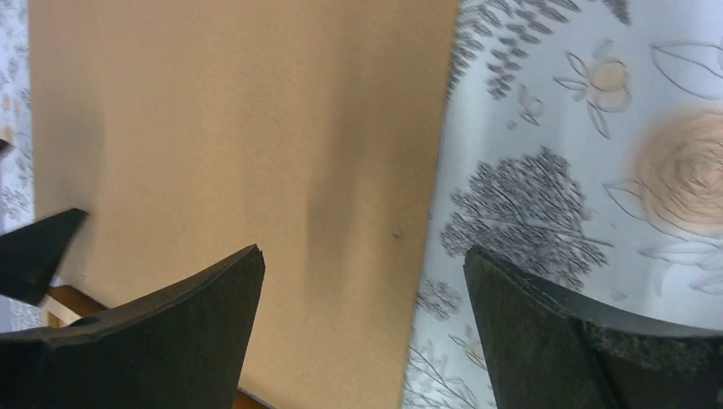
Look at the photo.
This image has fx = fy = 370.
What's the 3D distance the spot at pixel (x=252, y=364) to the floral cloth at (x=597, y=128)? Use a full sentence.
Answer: The distance of the spot at pixel (x=252, y=364) from the floral cloth at (x=597, y=128) is about 8.4 in.
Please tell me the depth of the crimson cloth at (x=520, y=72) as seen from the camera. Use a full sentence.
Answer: I don't see the crimson cloth anywhere in the frame.
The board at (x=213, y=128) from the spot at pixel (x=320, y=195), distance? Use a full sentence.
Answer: A straight line from the board at (x=213, y=128) to the spot at pixel (x=320, y=195) would be 3.5 in long.
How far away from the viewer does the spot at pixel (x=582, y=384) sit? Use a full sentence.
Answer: The camera sees the spot at pixel (x=582, y=384) at a depth of 2.7 in.
